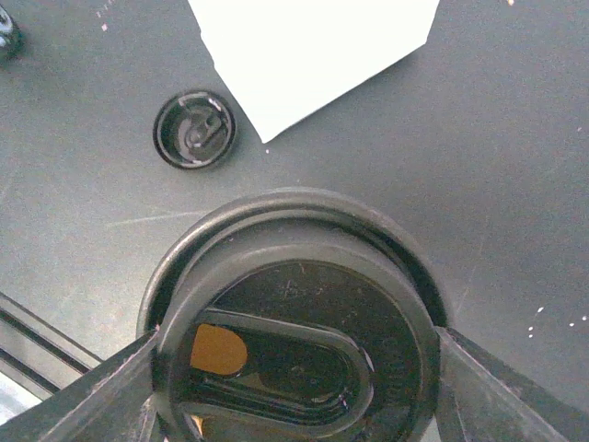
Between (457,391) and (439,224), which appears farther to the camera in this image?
(439,224)

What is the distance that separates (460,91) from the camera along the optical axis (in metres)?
0.395

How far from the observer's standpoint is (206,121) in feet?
1.285

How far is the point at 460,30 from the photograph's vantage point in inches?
16.17

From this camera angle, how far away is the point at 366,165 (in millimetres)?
381

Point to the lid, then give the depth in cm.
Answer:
(294, 304), 8.4 cm

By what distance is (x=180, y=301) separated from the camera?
82 millimetres

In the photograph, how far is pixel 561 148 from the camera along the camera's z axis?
1.237 ft

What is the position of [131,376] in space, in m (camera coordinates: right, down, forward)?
(-0.031, 0.030, 0.068)

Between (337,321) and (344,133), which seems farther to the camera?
(344,133)

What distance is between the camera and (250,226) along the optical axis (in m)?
0.092

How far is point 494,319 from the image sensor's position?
34.5cm

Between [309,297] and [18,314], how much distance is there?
1.330ft

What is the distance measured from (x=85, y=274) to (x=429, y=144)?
386mm

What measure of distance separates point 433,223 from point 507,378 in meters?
0.320

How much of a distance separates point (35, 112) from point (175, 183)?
192 millimetres

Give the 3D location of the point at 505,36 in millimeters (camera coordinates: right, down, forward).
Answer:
(246, -212, 407)

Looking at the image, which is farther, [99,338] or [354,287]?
[99,338]
